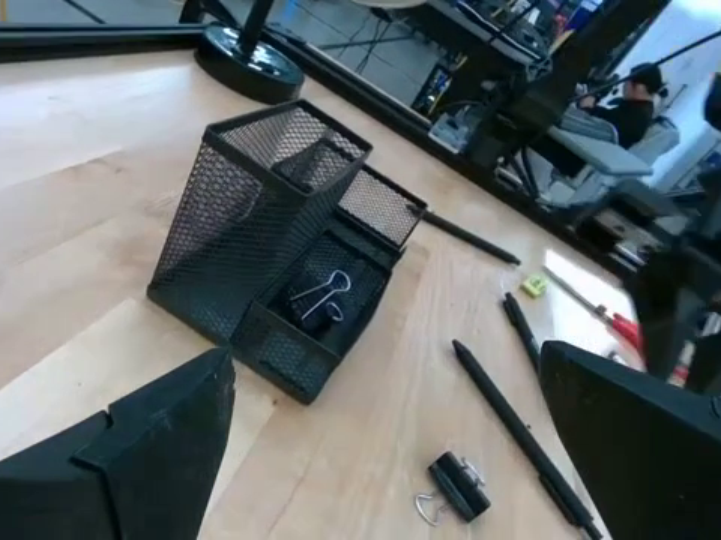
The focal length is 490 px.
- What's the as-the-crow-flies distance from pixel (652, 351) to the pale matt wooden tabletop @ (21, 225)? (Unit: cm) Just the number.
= 34.6
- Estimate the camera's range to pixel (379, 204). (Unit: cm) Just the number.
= 40.0
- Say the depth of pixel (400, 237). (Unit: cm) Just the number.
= 40.5
